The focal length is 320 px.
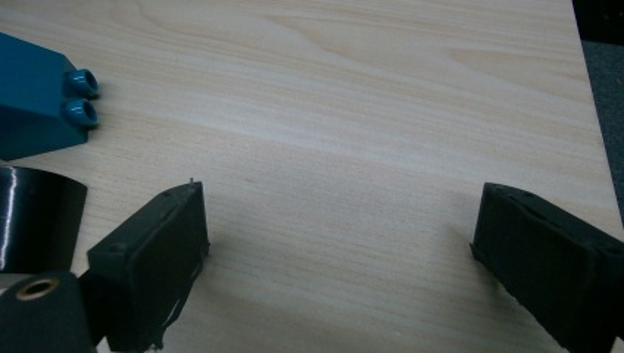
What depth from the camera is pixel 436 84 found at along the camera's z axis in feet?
0.439

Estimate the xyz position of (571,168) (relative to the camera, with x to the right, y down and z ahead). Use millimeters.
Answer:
(94, -3, 114)

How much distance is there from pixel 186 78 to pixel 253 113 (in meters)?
0.037

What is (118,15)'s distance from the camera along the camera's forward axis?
0.158 m

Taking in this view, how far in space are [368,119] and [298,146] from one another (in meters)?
0.030

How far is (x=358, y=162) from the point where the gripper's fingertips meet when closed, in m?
0.015

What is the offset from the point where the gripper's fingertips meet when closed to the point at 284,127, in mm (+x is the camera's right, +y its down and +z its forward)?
(-19, -26, 12)

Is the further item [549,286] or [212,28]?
[212,28]

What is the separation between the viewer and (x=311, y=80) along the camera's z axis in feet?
0.445

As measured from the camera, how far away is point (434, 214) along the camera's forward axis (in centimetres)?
10.7

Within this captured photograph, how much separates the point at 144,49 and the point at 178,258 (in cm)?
11.6

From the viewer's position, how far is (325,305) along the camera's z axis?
0.094 meters

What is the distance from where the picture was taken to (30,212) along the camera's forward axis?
0.094 m

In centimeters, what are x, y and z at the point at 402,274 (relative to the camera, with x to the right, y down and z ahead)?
(2.8, 3.0, 9.7)

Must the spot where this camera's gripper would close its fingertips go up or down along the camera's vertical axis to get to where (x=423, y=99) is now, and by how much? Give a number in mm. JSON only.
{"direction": "up", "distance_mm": 38}

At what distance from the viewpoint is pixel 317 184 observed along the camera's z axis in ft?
0.368

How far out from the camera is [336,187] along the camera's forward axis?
0.112 metres

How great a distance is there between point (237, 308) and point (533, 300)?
0.246ft

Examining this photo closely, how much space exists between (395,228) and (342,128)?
43mm

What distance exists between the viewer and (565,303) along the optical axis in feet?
0.201

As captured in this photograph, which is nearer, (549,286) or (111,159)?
(549,286)

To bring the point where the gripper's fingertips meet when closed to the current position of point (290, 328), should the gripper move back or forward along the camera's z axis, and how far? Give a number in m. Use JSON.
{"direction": "back", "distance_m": 0.022}

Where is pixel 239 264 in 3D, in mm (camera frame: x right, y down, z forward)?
(-23, 27, 100)

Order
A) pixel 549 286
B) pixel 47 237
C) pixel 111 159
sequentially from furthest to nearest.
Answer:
pixel 111 159 > pixel 47 237 > pixel 549 286

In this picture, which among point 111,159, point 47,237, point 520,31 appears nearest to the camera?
point 47,237

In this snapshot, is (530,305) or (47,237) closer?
(530,305)

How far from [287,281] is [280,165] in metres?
0.041
